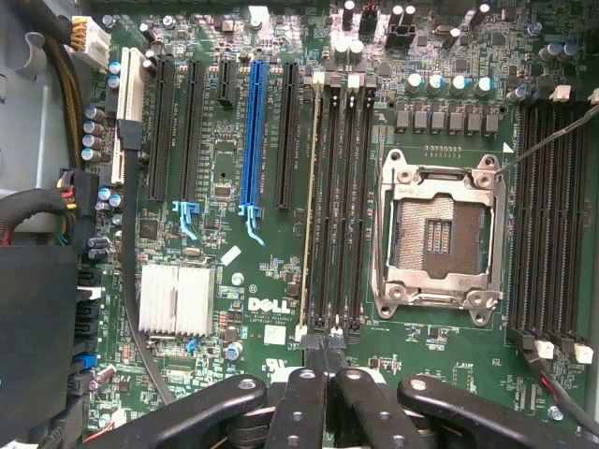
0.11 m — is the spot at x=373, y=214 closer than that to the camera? No.
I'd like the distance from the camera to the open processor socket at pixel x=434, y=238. 221 mm.
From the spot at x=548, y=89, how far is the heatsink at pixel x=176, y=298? 248 mm.
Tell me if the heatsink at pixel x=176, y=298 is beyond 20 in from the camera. No.
